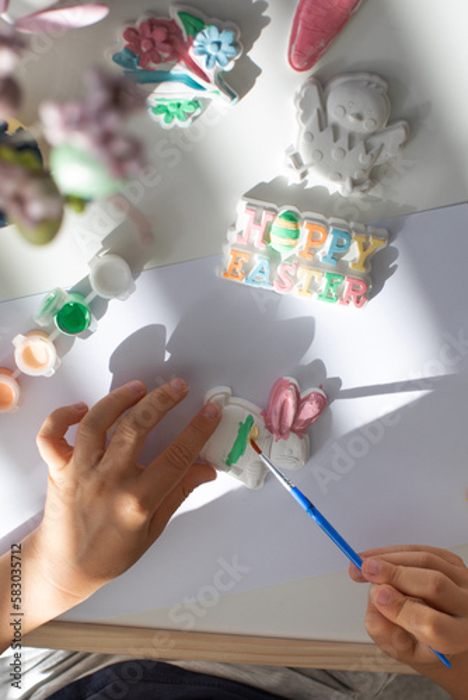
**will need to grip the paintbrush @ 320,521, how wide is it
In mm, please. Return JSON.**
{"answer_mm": 5}

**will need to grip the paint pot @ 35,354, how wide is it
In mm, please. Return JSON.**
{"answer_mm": 22}

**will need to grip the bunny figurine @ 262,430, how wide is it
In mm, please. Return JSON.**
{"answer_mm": 71}

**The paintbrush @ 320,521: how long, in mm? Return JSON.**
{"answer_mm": 148}

